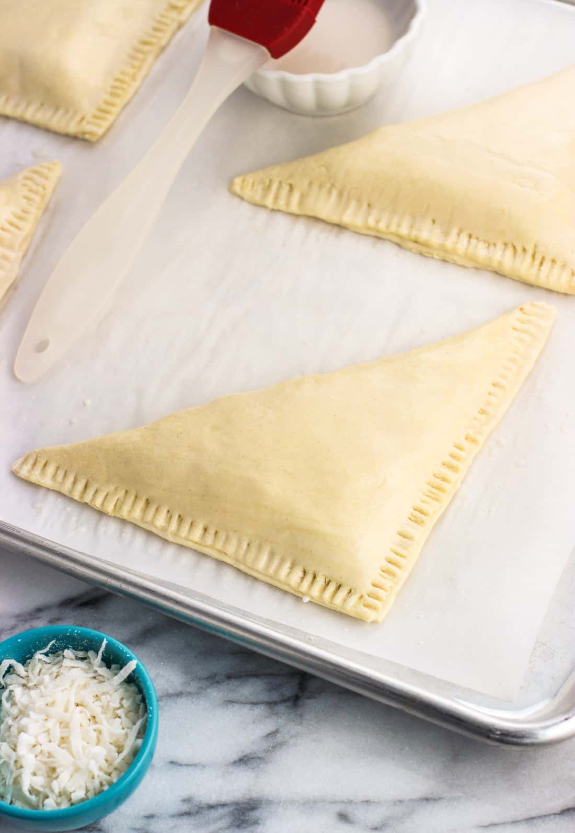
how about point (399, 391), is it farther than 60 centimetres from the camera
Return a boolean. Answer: False
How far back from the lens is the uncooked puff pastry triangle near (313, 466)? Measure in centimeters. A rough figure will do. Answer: 42 centimetres
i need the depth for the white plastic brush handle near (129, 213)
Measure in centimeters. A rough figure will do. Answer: 47 centimetres
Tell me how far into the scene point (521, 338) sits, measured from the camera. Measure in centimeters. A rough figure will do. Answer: 44 centimetres
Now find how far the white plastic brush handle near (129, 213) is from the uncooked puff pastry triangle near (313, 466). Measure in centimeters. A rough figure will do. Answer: 11 centimetres
